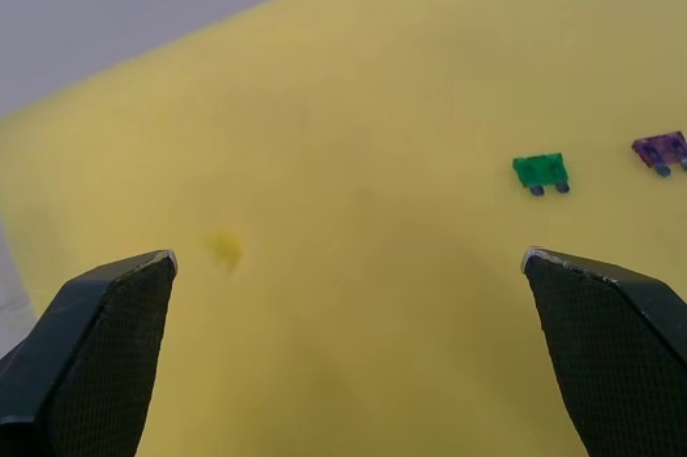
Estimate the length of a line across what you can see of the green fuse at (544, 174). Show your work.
True size: about 1.8 cm
Edge pixels: (519, 178), (566, 172)
Size in pixels = sqrt((566 - 519)^2 + (178 - 172)^2) = 47 px
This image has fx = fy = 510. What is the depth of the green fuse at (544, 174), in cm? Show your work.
Distance = focal length * true size / size in pixels = 510 * 1.8 / 47 = 19.5 cm
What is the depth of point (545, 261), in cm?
9.3
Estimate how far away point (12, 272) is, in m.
0.22
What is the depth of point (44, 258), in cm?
21.7
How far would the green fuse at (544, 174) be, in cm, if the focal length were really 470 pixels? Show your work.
Distance = focal length * true size / size in pixels = 470 * 1.8 / 47 = 18.0 cm
